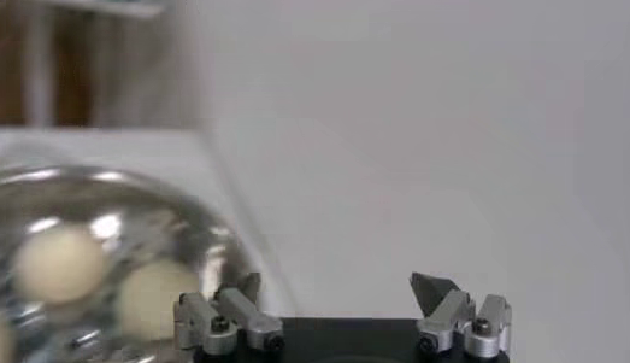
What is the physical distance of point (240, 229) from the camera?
2.205ft

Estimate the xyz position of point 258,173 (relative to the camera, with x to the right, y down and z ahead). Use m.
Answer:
(-0.109, -0.016, 0.765)

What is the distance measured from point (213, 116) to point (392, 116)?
1.816 ft

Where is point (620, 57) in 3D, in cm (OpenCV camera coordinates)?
(22.0, -8.9, 28.0)

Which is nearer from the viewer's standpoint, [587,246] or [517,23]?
[587,246]

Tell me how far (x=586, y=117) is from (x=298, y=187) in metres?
0.432

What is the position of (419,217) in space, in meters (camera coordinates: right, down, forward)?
(0.119, 0.041, 0.446)

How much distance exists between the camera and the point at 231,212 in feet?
2.271

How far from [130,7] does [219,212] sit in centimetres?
38.6

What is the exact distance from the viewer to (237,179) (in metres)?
0.758

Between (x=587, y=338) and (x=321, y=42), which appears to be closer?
(x=587, y=338)

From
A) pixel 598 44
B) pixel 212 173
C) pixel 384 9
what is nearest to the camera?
pixel 598 44

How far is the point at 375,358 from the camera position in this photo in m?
0.137

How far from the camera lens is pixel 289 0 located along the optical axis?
2.122 ft

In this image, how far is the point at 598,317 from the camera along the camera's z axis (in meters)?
0.302

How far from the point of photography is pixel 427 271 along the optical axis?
0.441 metres

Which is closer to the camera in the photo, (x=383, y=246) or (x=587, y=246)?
(x=587, y=246)

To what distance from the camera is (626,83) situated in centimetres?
27.7

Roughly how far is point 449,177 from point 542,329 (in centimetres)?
16.2

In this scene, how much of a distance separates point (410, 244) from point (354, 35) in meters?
0.279

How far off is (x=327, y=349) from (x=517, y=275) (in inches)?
10.92

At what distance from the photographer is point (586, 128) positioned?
0.983 feet

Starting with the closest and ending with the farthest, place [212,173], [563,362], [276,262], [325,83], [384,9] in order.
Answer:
1. [563,362]
2. [384,9]
3. [325,83]
4. [276,262]
5. [212,173]
